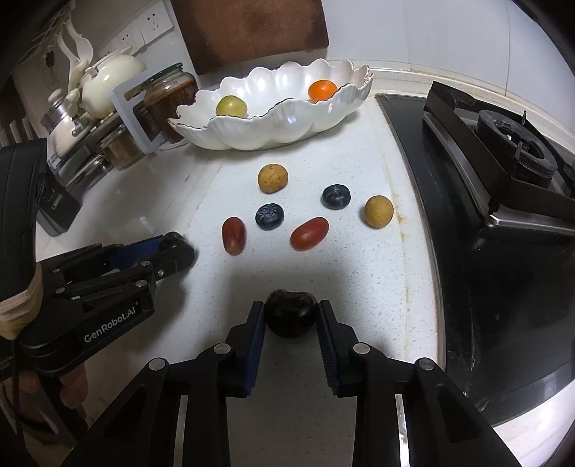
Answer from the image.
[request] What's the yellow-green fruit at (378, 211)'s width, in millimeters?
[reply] About 22 millimeters
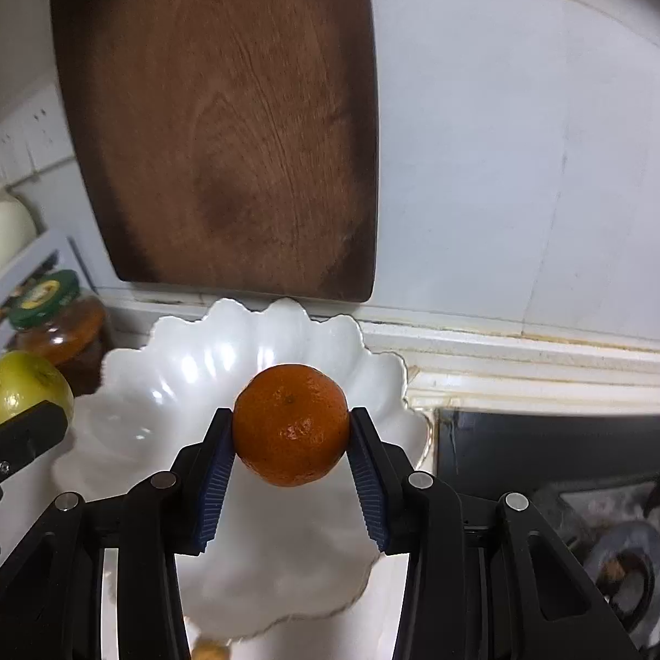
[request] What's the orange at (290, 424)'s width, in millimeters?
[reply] About 41 millimeters
